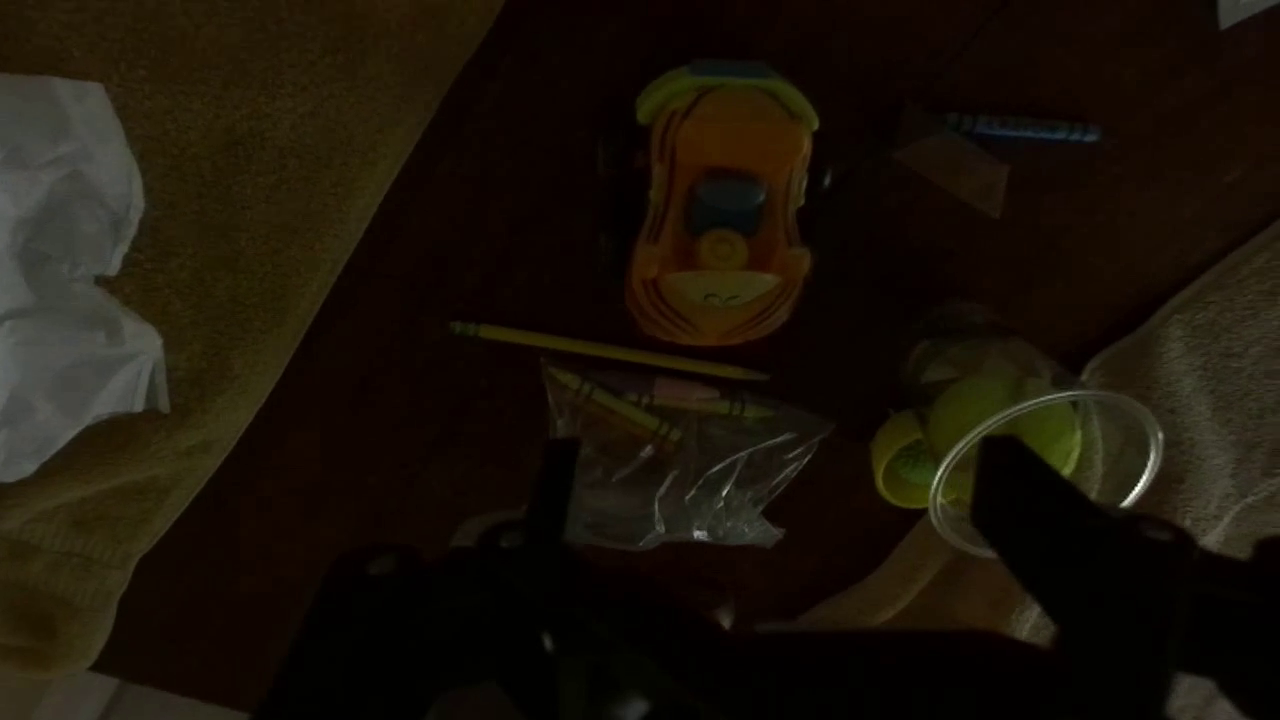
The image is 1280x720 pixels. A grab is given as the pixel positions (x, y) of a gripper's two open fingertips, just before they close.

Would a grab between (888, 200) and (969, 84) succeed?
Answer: Yes

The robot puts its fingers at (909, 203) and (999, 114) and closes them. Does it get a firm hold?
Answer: Yes

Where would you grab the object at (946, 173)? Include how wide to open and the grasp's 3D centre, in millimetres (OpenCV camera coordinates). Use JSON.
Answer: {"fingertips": [[915, 195], [980, 112]], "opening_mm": 43, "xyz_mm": [136, -94, 329]}

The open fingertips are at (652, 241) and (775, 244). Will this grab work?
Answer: No

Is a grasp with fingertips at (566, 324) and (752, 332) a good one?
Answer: No

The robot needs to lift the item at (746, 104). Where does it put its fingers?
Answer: [[621, 205], [817, 241]]

